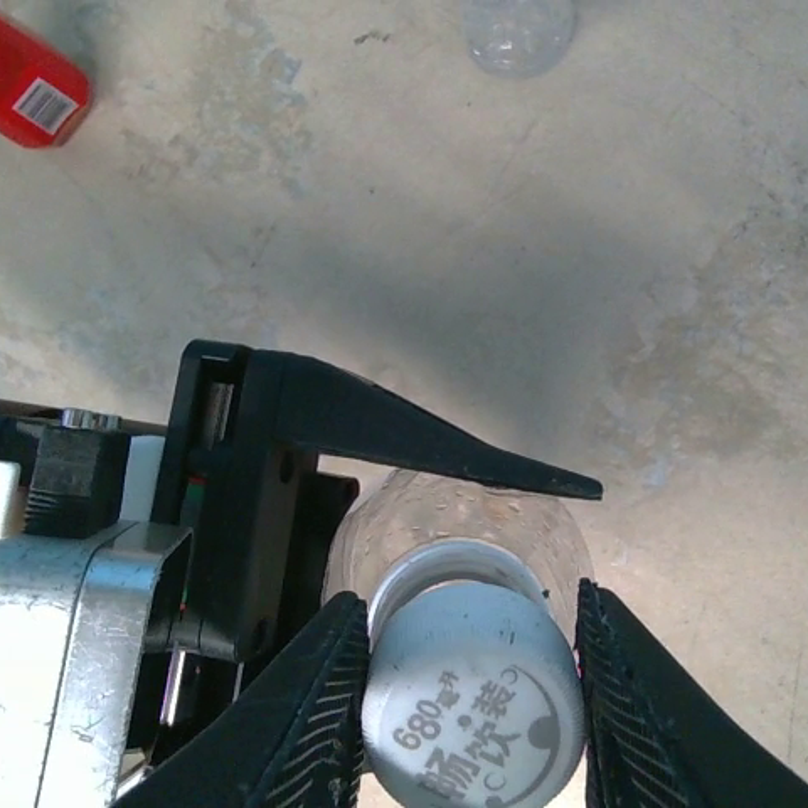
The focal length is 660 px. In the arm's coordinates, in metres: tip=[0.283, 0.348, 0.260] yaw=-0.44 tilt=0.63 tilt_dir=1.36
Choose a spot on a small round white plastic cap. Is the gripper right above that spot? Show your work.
Small round white plastic cap: at (472, 707)
Where the gripper would land: (473, 624)
Error right in the image: about 0.002 m
Error up in the image: about -0.008 m
Image right, in the arm's axes = (cos(yaw), sin(yaw)) = (cos(-0.44), sin(-0.44)) = (0.905, -0.426)
Image up, in the arm's axes = (-sin(yaw), cos(yaw)) = (0.426, 0.905)
Move = error right * image right + error up * image up = 0.002 * (0.905, -0.426) + (-0.008) * (0.426, 0.905) = (-0.002, -0.008) m
New position = tip + move = (0.283, 0.348) + (-0.002, -0.008) = (0.281, 0.340) m
Distance to move = sqrt((-0.002)^2 + (-0.008)^2) = 0.008 m
Lined up (within 0.02 m)? 0.008 < 0.02, so yes
